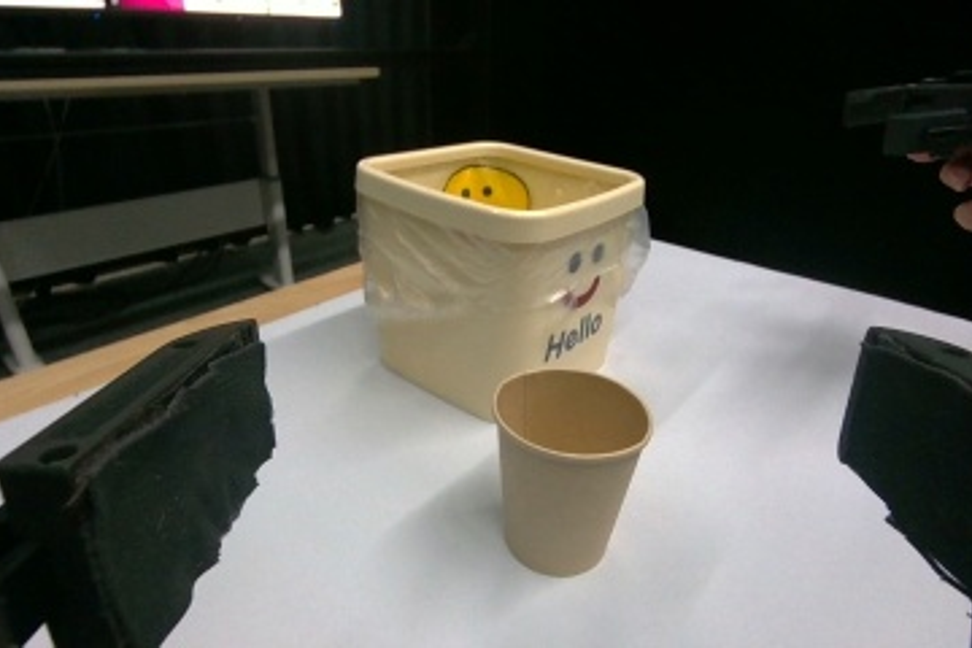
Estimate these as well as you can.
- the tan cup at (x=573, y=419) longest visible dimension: 0.10 meters
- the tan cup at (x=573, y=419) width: 0.06 meters
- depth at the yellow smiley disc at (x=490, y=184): 0.50 meters
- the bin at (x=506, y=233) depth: 0.33 meters
